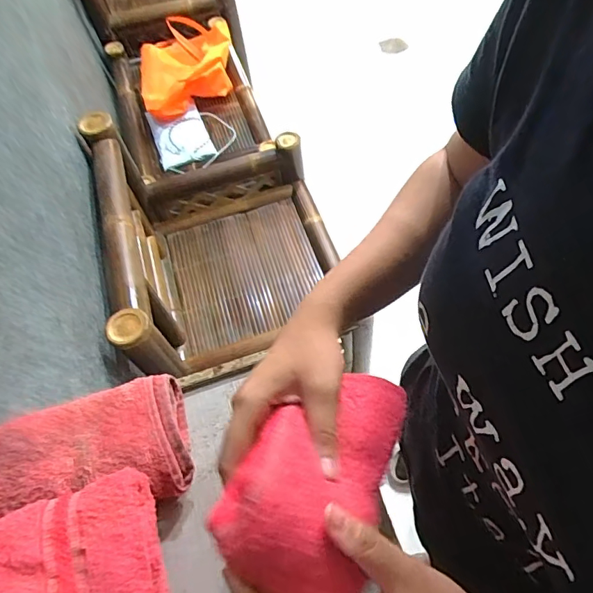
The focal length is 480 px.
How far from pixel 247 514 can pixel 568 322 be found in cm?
17.7

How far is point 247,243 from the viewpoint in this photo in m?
1.30

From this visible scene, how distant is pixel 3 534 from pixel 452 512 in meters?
0.35

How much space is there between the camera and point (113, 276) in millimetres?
1037

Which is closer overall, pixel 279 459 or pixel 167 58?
pixel 279 459

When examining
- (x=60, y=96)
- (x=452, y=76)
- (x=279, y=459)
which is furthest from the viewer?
(x=452, y=76)

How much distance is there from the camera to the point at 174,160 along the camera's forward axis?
1.33 metres

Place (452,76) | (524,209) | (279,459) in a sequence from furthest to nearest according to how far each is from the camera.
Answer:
(452,76), (279,459), (524,209)

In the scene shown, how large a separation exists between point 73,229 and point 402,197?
673mm

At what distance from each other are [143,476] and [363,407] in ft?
0.69

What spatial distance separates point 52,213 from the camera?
802mm

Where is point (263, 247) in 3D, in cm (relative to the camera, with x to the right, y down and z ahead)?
(-8.8, -13.3, 129.3)

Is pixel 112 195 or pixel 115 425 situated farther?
pixel 112 195

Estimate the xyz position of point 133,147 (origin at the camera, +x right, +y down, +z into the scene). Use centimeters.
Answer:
(-44.6, -41.1, 132.9)

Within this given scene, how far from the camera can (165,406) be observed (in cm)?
45.1

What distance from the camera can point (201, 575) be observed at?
1.403 feet

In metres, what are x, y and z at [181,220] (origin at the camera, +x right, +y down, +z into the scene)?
(-0.309, -0.207, 1.301)

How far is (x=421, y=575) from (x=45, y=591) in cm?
26.5

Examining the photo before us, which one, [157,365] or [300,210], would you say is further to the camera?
[300,210]

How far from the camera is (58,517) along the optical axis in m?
0.38

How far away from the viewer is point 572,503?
0.20m

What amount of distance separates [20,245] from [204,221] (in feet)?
2.15

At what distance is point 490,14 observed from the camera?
7.516 ft
